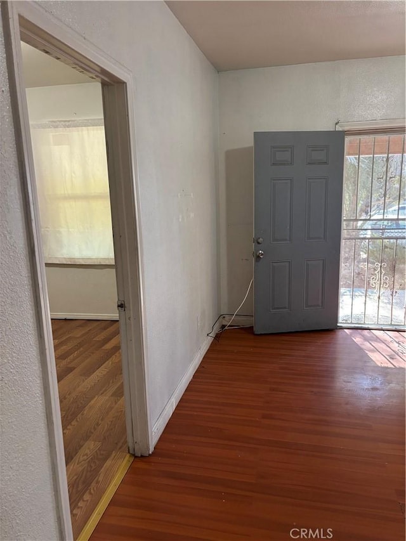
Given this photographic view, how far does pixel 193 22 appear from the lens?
8.46 feet

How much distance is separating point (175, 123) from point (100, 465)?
84.5 inches

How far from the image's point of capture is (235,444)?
220 centimetres

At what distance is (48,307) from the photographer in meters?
1.25

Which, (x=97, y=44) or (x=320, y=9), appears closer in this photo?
(x=97, y=44)

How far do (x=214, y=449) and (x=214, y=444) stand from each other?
0.05 metres

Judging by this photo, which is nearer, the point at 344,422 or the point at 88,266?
the point at 344,422

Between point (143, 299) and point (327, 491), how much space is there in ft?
4.34

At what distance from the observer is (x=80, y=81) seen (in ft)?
13.0

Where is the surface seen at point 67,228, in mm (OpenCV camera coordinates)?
(-1542, -477, 4281)

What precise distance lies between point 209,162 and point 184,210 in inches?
39.7

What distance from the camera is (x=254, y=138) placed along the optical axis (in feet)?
11.6

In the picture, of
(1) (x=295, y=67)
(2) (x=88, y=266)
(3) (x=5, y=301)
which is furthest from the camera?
(2) (x=88, y=266)

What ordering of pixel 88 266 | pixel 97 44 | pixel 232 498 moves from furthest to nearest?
pixel 88 266 > pixel 232 498 > pixel 97 44

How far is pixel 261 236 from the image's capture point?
3711 millimetres

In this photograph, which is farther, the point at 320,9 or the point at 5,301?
the point at 320,9

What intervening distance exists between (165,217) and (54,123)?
8.36 feet

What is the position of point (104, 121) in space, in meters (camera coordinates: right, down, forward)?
(-0.48, -0.72, 1.82)

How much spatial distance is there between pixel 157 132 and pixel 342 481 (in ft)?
7.00

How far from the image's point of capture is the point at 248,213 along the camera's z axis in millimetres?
3988

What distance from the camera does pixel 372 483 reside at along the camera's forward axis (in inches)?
74.3

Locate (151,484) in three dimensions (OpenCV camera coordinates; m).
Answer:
(-0.26, 1.09, 1.91)

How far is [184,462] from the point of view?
2.07 m
